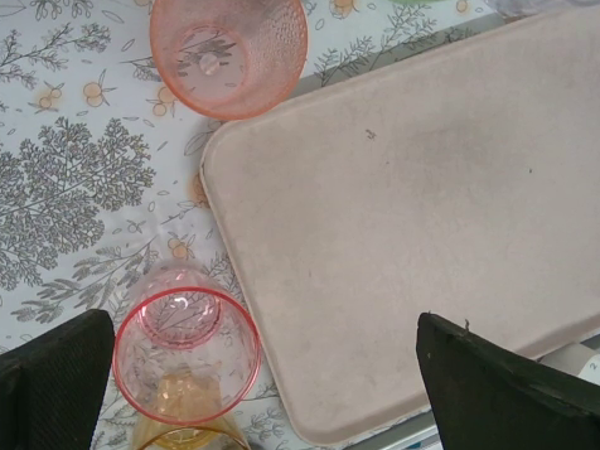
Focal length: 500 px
1. Along the approach axis only, how far from the fingertips to the tray near (474, 183)?
Around 21.4 cm
2. In which direction and by how much should the end effector translate sideways to align with the tray near (474, 183)?
Right 16.5 cm
